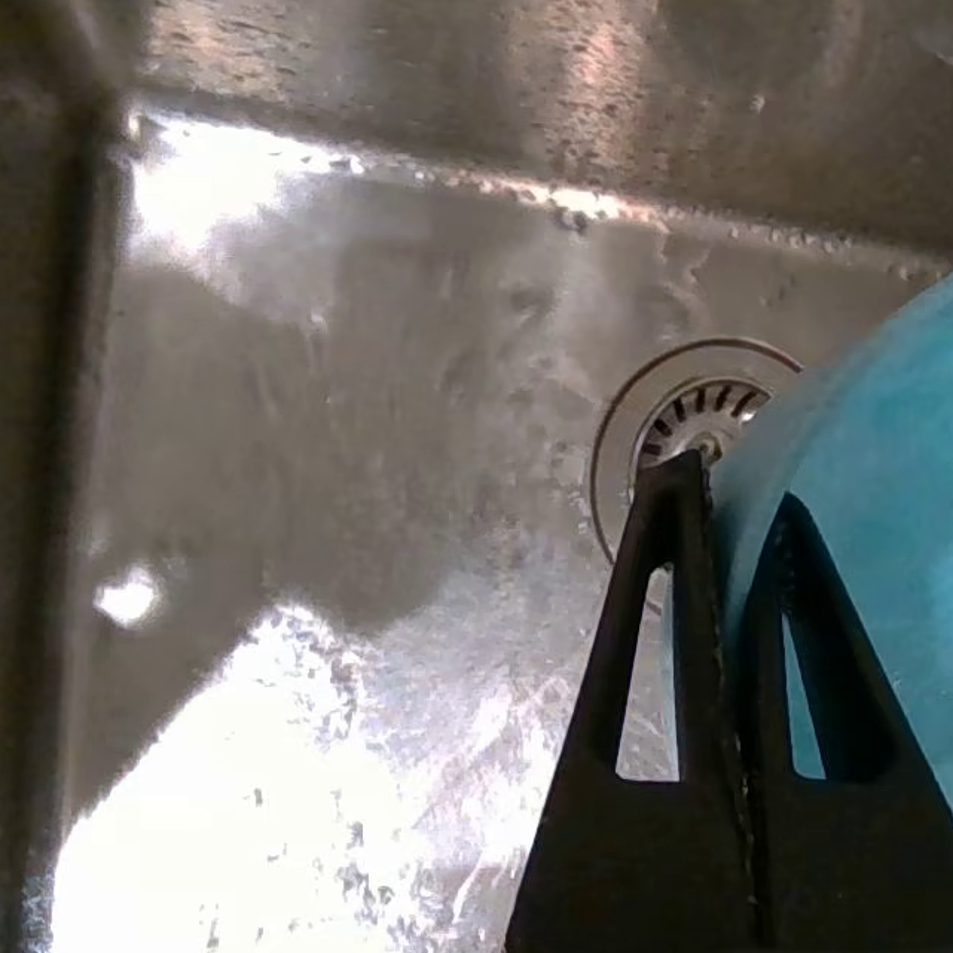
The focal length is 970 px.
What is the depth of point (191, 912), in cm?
33.0
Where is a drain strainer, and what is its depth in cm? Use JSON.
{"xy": [684, 408], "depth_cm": 39.0}
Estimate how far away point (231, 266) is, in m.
0.335
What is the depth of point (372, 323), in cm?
35.2
